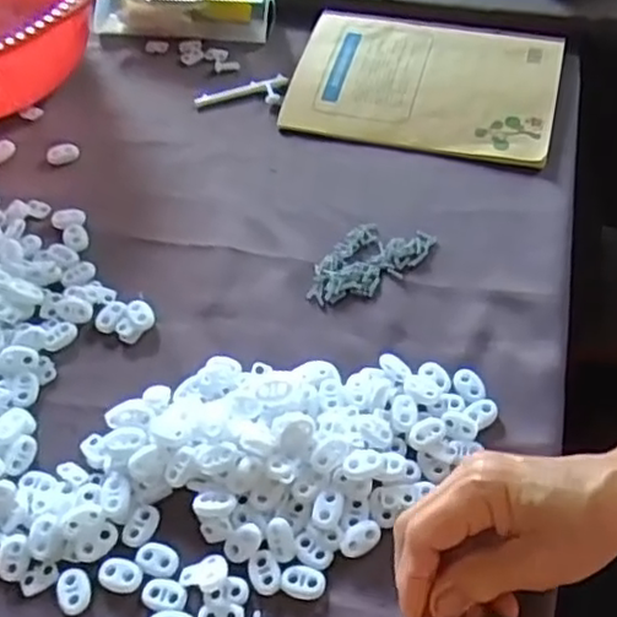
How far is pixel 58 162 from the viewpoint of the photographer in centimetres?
60.0

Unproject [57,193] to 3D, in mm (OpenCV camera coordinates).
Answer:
(-183, -86, 578)

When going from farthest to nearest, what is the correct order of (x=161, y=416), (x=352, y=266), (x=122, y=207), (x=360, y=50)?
(x=360, y=50) → (x=122, y=207) → (x=352, y=266) → (x=161, y=416)

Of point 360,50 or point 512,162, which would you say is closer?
point 512,162

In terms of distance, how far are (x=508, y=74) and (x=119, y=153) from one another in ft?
1.04

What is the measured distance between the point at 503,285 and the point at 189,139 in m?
0.28

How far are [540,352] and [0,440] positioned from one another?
318 mm

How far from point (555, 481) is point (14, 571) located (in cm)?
28.1

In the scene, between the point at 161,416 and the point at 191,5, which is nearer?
the point at 161,416

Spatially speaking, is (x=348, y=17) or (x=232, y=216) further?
(x=348, y=17)

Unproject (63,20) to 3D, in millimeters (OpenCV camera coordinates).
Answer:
(-177, -211, 568)

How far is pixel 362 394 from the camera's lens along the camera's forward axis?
44.2 centimetres

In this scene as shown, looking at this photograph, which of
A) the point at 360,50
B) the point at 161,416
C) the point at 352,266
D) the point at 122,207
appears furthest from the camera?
the point at 360,50

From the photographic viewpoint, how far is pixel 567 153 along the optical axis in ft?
1.79

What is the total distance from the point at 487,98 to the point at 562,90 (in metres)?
0.06

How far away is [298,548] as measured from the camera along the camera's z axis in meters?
0.40

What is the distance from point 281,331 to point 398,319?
74mm

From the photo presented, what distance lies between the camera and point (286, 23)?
2.224ft

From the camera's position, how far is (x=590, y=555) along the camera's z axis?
0.33 m

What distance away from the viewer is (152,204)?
564 mm

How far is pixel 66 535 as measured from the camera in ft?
1.37

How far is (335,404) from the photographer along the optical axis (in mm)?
437

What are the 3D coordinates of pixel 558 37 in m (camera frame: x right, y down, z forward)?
(0.214, -0.232, 0.620)
